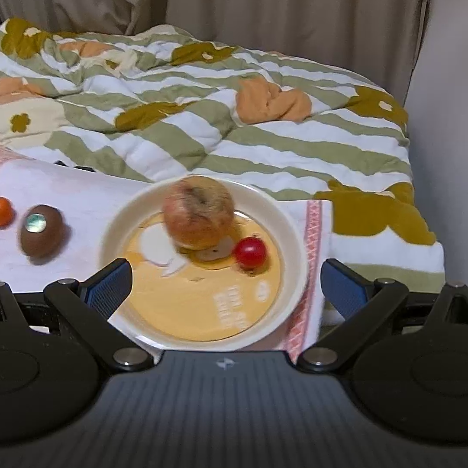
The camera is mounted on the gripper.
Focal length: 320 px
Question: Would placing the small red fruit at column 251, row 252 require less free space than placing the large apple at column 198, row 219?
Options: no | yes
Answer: yes

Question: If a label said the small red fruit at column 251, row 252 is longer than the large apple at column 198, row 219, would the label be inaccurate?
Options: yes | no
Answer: yes

